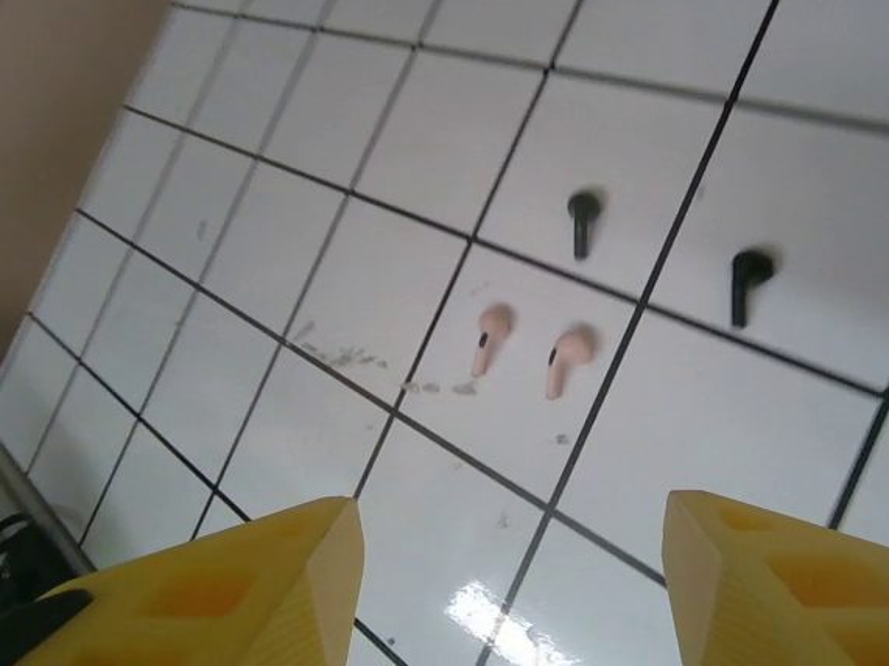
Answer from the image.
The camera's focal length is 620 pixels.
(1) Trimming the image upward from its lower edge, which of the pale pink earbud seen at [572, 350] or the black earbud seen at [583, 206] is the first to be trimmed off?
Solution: the pale pink earbud
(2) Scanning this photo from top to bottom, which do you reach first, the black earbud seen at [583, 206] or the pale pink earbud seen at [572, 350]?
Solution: the black earbud
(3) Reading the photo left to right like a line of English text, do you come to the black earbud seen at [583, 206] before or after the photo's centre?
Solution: after
